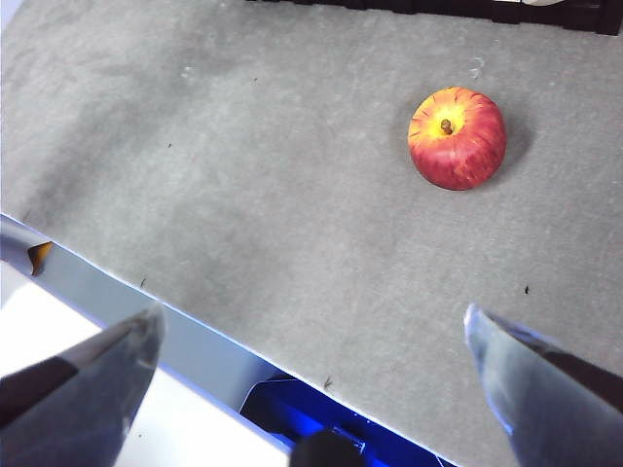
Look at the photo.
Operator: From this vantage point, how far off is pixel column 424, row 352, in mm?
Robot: 325
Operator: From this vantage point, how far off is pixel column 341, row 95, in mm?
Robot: 434
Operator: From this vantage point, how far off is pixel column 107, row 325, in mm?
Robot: 442
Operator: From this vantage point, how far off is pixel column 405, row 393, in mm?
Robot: 320
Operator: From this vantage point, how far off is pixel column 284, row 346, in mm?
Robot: 366
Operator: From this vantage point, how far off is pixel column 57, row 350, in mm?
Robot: 446
